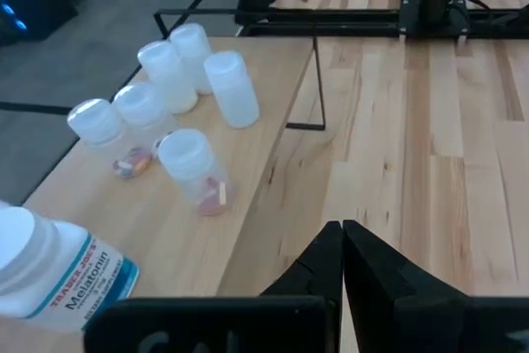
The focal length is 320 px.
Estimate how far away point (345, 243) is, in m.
0.09
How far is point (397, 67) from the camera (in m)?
0.56
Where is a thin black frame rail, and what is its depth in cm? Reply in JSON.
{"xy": [309, 126], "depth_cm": 49.6}
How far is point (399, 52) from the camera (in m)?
0.59
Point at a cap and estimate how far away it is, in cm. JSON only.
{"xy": [95, 123], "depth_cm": 24.9}
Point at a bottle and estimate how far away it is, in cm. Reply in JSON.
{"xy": [65, 275], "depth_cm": 17.3}
